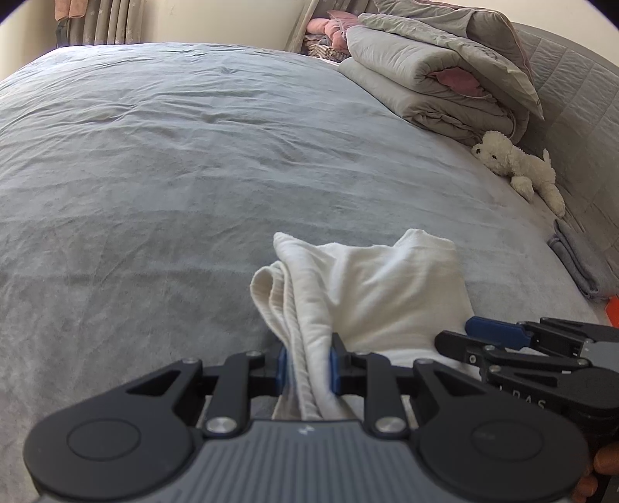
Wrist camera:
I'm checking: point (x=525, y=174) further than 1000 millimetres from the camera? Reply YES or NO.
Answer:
NO
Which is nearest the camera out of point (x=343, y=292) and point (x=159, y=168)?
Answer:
point (x=343, y=292)
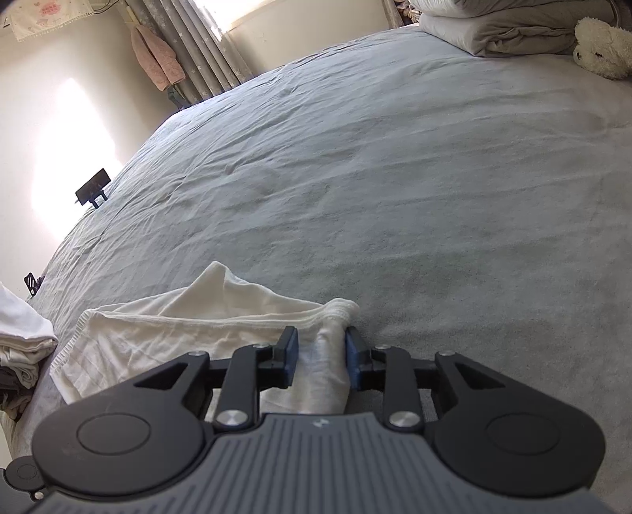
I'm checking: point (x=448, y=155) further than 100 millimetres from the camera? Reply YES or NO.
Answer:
YES
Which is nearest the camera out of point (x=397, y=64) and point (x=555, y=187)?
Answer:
point (x=555, y=187)
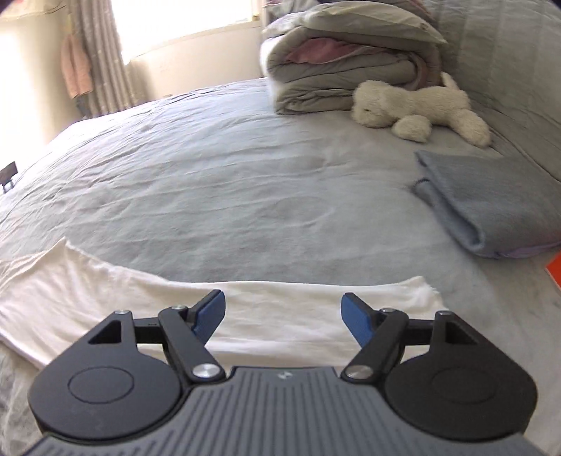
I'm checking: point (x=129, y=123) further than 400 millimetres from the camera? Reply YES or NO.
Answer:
YES
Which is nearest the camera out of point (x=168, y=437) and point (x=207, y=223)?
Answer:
point (x=168, y=437)
